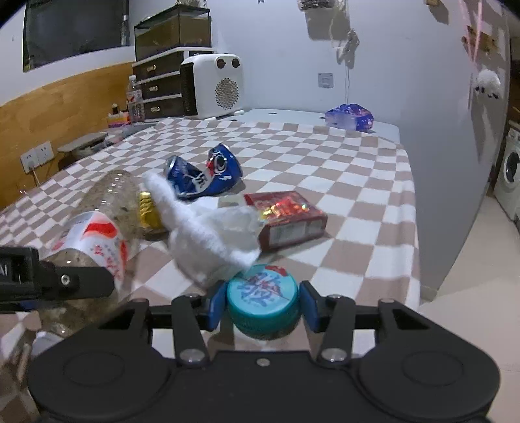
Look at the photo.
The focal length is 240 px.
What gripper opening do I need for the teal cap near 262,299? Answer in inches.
1.5in
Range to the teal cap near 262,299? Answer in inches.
4.8in
